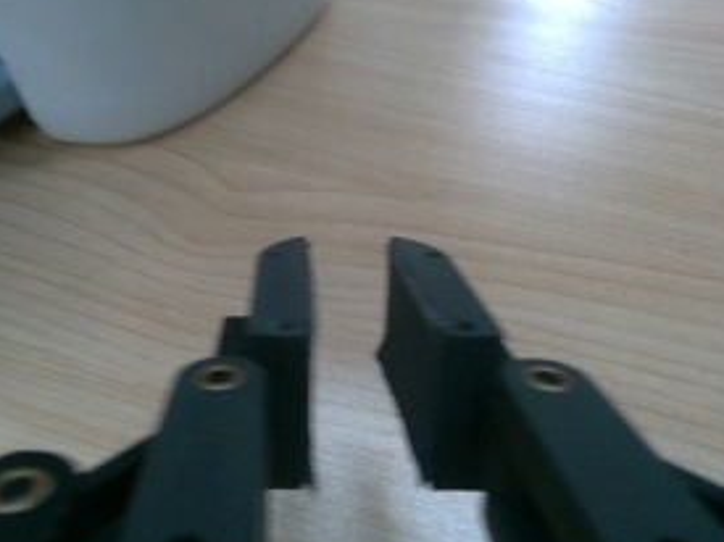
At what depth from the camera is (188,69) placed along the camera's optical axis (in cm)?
19.0

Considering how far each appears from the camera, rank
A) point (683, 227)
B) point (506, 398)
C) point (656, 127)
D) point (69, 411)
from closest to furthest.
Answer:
1. point (506, 398)
2. point (69, 411)
3. point (683, 227)
4. point (656, 127)

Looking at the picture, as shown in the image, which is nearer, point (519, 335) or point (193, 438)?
point (193, 438)

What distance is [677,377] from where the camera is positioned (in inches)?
6.20

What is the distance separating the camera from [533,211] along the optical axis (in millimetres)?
190

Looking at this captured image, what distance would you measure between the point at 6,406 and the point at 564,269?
0.16 meters

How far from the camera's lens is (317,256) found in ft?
0.57

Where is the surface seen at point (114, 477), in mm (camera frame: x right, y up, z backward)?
(-29, -24, -64)

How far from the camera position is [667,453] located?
5.64 inches

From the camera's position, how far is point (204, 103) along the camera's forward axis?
205 millimetres

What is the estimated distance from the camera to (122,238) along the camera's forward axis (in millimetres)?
173

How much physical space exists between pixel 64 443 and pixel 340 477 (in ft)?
0.22

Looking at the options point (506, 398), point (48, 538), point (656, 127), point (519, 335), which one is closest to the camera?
point (48, 538)

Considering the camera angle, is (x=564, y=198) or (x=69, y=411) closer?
(x=69, y=411)

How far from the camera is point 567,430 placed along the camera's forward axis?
0.07 meters

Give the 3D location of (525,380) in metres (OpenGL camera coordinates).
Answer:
(0.020, -0.014, -0.074)

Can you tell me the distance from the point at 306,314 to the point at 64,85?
14.4cm

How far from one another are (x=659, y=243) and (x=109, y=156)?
7.24 inches

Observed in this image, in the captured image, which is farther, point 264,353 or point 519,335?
point 519,335

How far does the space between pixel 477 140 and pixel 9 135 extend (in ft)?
0.57

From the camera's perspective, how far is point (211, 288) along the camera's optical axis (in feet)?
0.54

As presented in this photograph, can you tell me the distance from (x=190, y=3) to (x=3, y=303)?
0.359ft

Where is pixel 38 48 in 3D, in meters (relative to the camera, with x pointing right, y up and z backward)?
(-0.099, 0.068, -0.163)
